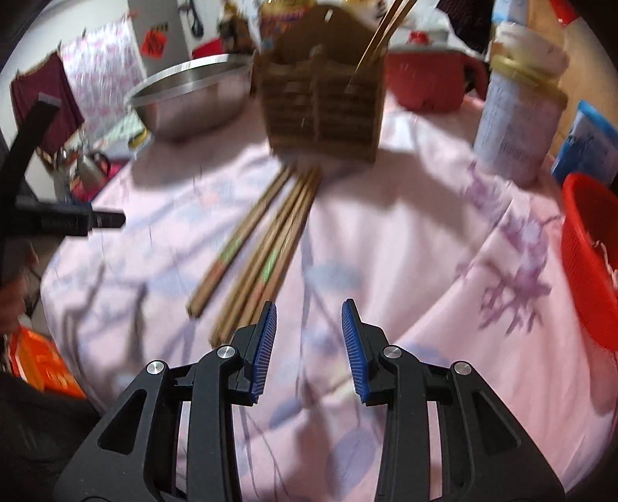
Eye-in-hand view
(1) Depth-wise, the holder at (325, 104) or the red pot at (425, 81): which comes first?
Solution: the holder
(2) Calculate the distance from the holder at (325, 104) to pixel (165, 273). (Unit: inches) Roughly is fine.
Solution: 9 inches
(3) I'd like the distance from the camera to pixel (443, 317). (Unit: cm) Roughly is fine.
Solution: 15 centimetres
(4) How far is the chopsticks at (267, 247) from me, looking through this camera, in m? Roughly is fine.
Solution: 0.20 metres
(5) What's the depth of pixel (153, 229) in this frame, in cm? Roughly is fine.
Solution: 23 centimetres
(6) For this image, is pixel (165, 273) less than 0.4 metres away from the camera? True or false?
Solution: true
